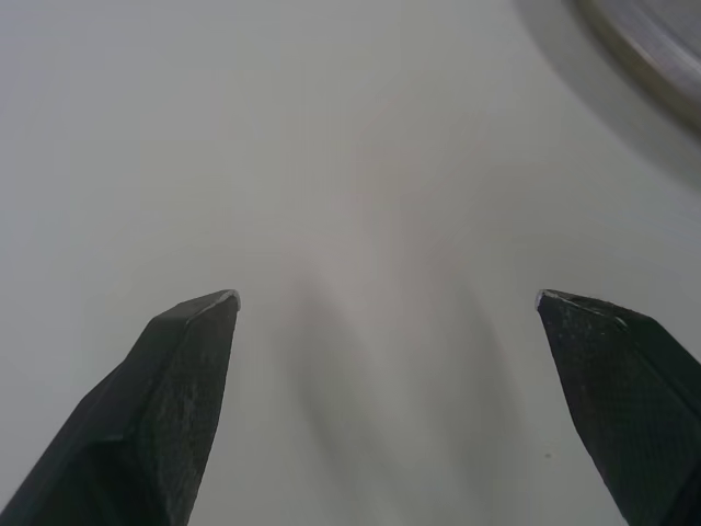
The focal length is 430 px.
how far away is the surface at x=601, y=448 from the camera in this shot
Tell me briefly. Looks like 7.7cm.
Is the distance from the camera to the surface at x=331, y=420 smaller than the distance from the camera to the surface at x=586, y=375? No.
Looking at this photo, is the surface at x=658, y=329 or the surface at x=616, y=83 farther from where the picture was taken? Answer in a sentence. The surface at x=616, y=83, it's more distant.
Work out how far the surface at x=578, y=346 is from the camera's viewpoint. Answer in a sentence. The depth is 8.4cm.
